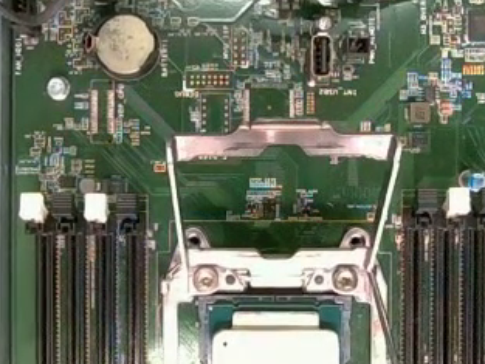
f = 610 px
(1) Which half of the picture (right or left) would you mask so that the part of the green board at <484, 112> stays visible?
Solution: left
(2) After flipping this image so left swaps with right, is the green board at <484, 112> on the right or left?
Solution: left
